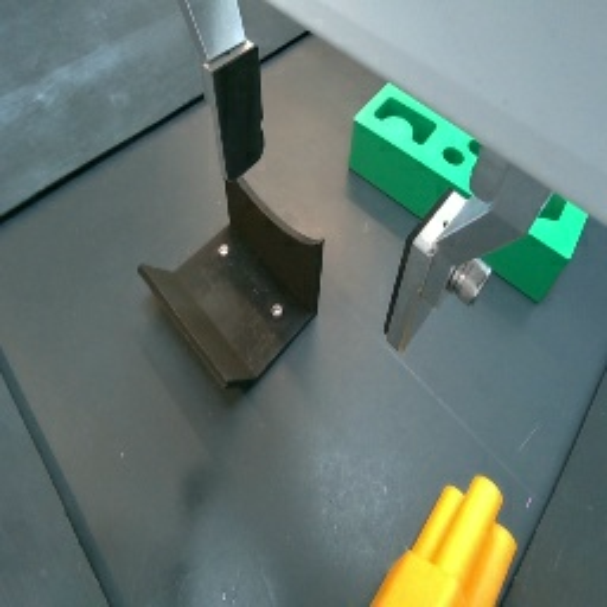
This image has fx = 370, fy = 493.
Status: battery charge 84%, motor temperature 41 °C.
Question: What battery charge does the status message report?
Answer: 84%

Question: What distance separates the spot at pixel <136, 492> from the camera (m)? A rough figure will do.
Answer: ~0.27 m.

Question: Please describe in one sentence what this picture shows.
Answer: A robotic gripper's two fingers are positioned above a dark surface that holds a dark bracket-like fixture, a green block with cut-outs and a yellow object with rounded prongs.

Question: If I'm looking through this camera, how far away is the dark fixture near <238, 297> (m)? A rough figure will do.
Answer: ~0.34 m.

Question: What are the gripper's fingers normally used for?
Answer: Grasping and holding objects.

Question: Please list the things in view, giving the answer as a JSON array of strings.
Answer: ["gripper fingers", "dark bracket-like fixture", "green block with cut-outs", "yellow object with rounded prongs", "dark surface"]

Question: Say the depth of the spot at pixel <60, 378>. (Unit: m) A rough figure will do.
Answer: ~0.31 m.

